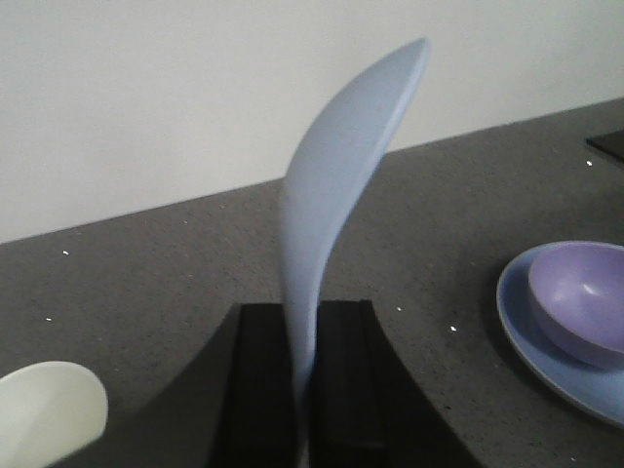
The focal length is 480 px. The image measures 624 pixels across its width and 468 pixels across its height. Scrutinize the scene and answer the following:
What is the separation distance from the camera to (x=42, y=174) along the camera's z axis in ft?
1.880

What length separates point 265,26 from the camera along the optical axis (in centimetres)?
57.9

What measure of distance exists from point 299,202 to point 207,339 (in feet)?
1.348

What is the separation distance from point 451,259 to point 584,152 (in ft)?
1.116

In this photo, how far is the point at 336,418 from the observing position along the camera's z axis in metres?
0.078

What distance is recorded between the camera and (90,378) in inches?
12.06

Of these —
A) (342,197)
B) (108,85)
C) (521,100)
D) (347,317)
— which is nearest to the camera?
(342,197)

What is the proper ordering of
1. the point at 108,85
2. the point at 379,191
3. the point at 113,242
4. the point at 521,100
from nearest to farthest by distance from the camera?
the point at 108,85 < the point at 113,242 < the point at 379,191 < the point at 521,100

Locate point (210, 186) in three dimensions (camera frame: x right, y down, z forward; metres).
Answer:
(-0.125, -0.038, 0.671)

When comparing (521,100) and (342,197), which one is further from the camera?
(521,100)

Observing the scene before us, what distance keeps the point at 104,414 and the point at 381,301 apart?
0.938ft

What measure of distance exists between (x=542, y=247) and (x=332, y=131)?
48.9 centimetres

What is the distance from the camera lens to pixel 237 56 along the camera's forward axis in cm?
58.5

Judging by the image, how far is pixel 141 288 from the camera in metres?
0.533

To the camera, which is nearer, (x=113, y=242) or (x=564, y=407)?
(x=564, y=407)

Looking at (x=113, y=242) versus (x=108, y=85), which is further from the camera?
(x=113, y=242)

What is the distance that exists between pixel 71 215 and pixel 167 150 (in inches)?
5.77

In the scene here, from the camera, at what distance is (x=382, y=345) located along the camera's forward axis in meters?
0.097

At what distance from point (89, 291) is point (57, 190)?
0.469 feet

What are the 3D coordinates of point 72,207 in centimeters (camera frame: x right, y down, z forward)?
(-28.6, -0.9, 61.1)

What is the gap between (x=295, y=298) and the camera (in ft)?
0.312

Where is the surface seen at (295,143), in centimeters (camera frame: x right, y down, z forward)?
(-0.5, -10.0, 68.3)

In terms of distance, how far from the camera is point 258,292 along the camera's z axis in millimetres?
522
